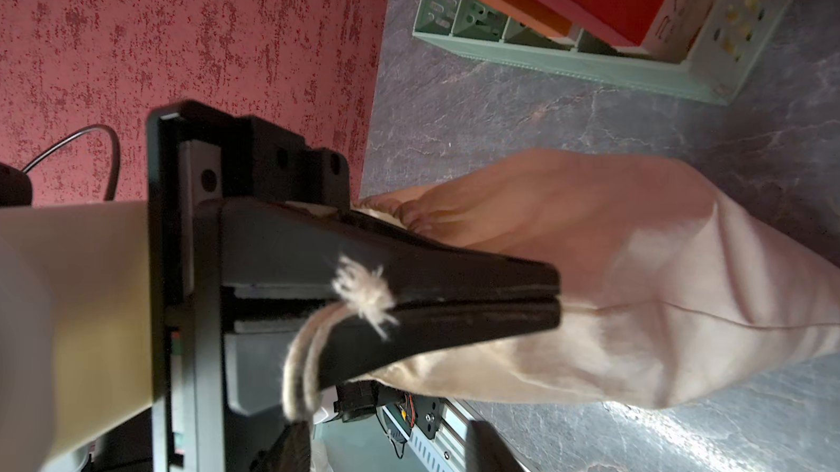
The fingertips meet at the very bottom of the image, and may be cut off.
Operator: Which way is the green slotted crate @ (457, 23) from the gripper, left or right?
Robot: Pretty sure it's right.
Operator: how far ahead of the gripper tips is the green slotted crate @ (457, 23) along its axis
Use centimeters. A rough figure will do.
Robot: Looks like 39 centimeters.
